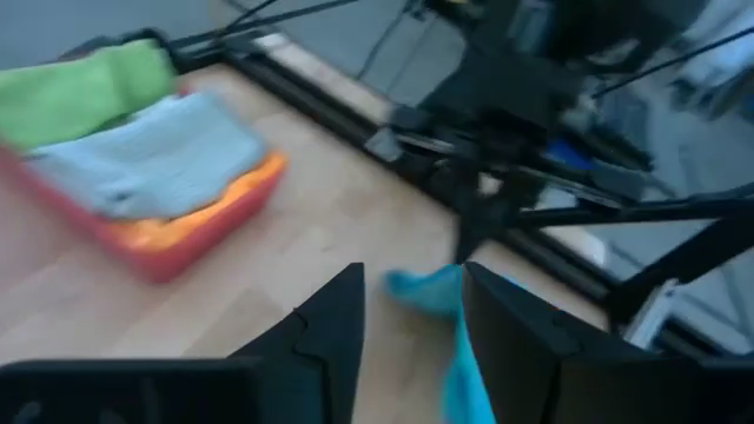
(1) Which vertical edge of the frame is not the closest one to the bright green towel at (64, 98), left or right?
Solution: Right.
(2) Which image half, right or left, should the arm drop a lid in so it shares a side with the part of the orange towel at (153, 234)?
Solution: Left.
